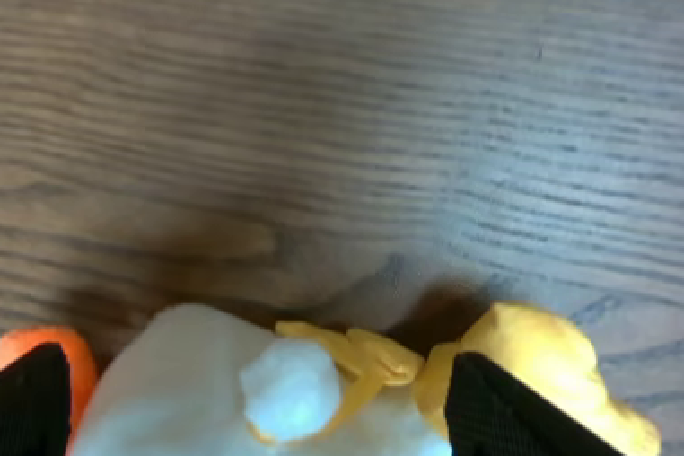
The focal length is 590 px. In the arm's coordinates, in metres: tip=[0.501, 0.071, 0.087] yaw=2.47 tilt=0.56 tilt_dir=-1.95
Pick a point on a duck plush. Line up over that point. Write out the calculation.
Duck plush: pixel (263, 420)
Going straight down, the gripper lands at: (309, 294)
Error right in the picture ≈ -0.004 m
Error up in the picture ≈ -0.019 m
Picture right, in the arm's axes = (cos(yaw), sin(yaw)) = (cos(2.47), sin(2.47)) = (-0.783, 0.622)
Picture up, in the arm's axes = (-sin(yaw), cos(yaw)) = (-0.622, -0.783)
Move = error right × picture right + error up × picture up = -0.004 × (-0.783, 0.622) + (-0.019) × (-0.622, -0.783) = (0.015, 0.012) m
Target = tip + move = (0.501, 0.071) + (0.015, 0.012) = (0.516, 0.083) m
Length of the move = √(0.015² + 0.012²) = 0.019 m
Lined up before the move (within 0.02 m)? 0.019 < 0.02, so yes
